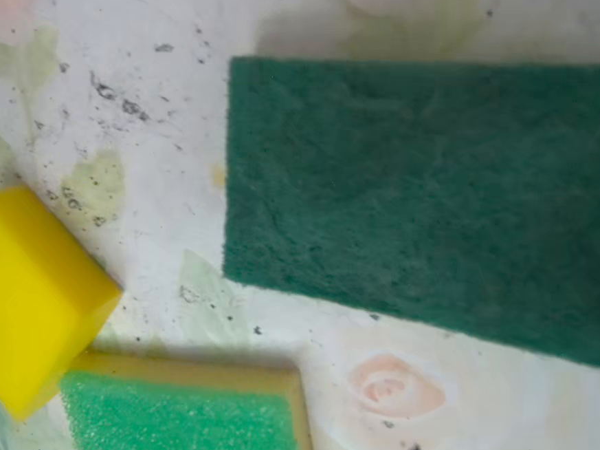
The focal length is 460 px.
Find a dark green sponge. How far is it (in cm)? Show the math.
Position in the image: (462, 197)
Edges: (461, 331), (469, 64)
Span in the image = √((469 − 461)² + (331 − 64)²) = 267 px
True span ≈ 7.0 cm
Distance = focal length × true span / span in the image = 460 × 7.0 / 267 = 12.1 cm
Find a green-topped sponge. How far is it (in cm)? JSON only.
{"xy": [192, 435], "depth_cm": 18.8}
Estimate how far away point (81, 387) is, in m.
0.21
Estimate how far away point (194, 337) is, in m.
0.20
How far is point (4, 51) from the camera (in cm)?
20.8
